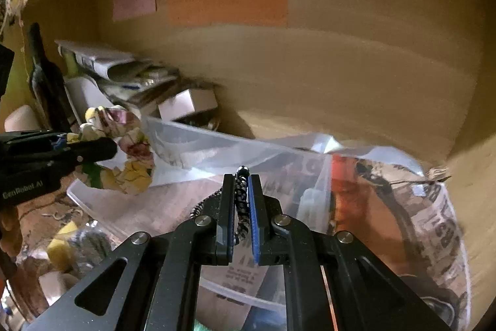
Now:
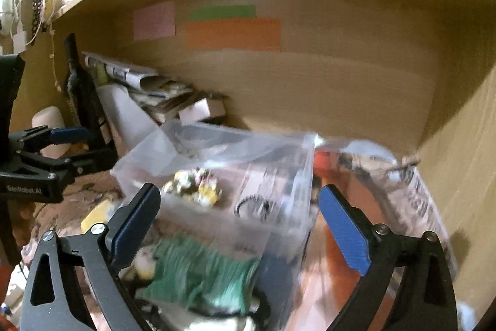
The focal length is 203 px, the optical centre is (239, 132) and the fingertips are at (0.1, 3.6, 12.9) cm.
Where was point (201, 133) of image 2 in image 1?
[184, 134]
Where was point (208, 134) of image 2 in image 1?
[193, 136]
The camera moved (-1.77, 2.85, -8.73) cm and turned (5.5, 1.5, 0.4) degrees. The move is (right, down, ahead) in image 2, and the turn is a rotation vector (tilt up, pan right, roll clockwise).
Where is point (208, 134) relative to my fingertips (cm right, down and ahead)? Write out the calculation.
Same point in image 1: (193, 136)
Lens distortion: small
Corrected for the turn = (193, 136) rotated by (-5.5, -1.5, -0.4) degrees = (187, 156)
Shift in y = 156 − 134 = 22 px
Pixels from centre = 156 − 132 = 24 px
Depth = (focal length × move down − pixels from centre × move ahead) / shift = (203 × 2.85 − 24 × (-8.73)) / 22 = (578.55 − (-209.52)) / 22 = 788.07 / 22 = 35.8 cm
Right of the camera = (x − centre x) × depth / focal length = (208 − 239) × 35.8 / 203 = -5.5 cm
Down from the camera = (y − centre y) × depth / focal length = (134 − 132) × 35.8 / 203 = 0.4 cm
Offset = (right, down, depth) − fingertips = (-5.5, 0.4, 35.8) − (0.1, 3.6, 12.9) = (-5.6, -3.2, 22.9) cm
If I closed now, would that point be between the fingertips? no
